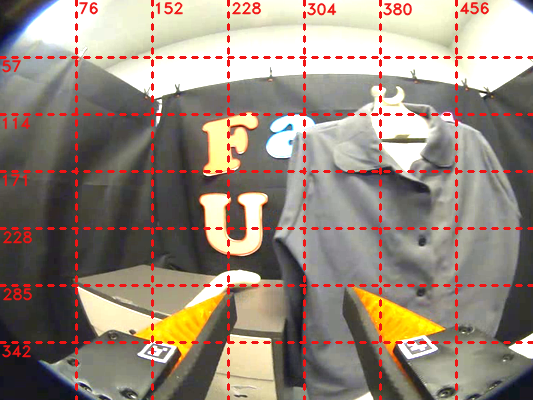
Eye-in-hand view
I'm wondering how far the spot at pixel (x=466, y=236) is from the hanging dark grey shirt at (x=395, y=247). 13.7 cm
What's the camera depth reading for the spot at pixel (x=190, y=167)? 109.7 cm
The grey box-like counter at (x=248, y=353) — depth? 30.2 cm
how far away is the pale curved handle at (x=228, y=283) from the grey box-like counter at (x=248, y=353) 18.7 cm
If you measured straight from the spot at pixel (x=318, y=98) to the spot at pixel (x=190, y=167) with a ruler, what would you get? 74.2 cm
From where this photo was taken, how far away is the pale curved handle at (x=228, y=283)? 46.2 cm
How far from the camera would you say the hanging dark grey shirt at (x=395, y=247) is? 30.0 cm
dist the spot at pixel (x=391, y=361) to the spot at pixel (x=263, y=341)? 30.7 cm
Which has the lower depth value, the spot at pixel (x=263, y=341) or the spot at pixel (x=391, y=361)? The spot at pixel (x=391, y=361)
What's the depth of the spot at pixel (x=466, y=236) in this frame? 26.6 cm
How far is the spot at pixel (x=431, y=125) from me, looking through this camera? 31.6 cm
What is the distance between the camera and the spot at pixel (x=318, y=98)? 100.9 cm
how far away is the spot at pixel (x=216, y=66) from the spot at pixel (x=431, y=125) 209.3 cm
